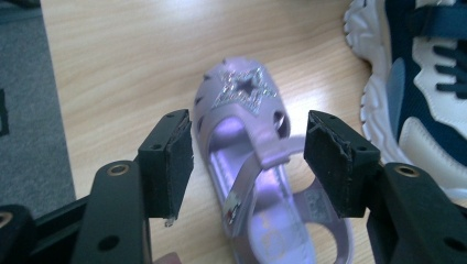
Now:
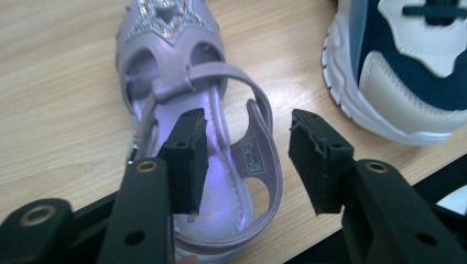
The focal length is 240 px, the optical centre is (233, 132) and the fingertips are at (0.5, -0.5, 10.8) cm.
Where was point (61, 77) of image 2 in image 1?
[145, 128]
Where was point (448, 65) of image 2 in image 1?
out of view
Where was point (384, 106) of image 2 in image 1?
[423, 164]
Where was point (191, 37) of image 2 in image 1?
[269, 108]
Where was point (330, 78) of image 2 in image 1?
[370, 133]
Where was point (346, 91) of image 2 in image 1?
[386, 147]
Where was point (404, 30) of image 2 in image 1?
[438, 102]
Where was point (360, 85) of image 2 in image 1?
[400, 143]
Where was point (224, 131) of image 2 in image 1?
[289, 182]
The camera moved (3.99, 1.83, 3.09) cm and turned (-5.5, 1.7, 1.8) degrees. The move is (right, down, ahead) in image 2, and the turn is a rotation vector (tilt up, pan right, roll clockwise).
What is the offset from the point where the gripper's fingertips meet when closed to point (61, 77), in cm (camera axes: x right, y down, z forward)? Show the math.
In image 1: (145, 128)
Lens distortion: small
With the camera's turn undone = (145, 128) rotated by (5.5, -1.7, -1.8) degrees = (136, 108)
Shift in x = 136 - 61 = 75 px
Pixels from centre = 136 - 233 = -97 px
Depth = (focal length · move right - pixels from centre · move ahead) / shift = (240 · 3.99 - (-97) · 3.09) / 75 = (957.6 - (-299.73)) / 75 = 1257.33 / 75 = 16.8 cm
Right of the camera ≈ -12.2 cm
Down from the camera ≈ -3.9 cm
From the fingertips = (right, down, depth) - fingertips = (-12.2, -3.9, 16.8) - (0.5, -0.5, 10.8) = (-12.7, -3.4, 6.0) cm
Is that point where the fingertips would close? no
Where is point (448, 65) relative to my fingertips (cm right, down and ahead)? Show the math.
In image 1: out of view, so can't triangulate
Estimated depth ≈ 14.2 cm
Right of the camera ≈ 12.9 cm
Down from the camera ≈ -4.0 cm
From the fingertips = (right, down, depth) - fingertips = (12.9, -4.0, 14.2) - (0.5, -0.5, 10.8) = (12.4, -3.5, 3.4) cm
Is that point where the fingertips would close? no
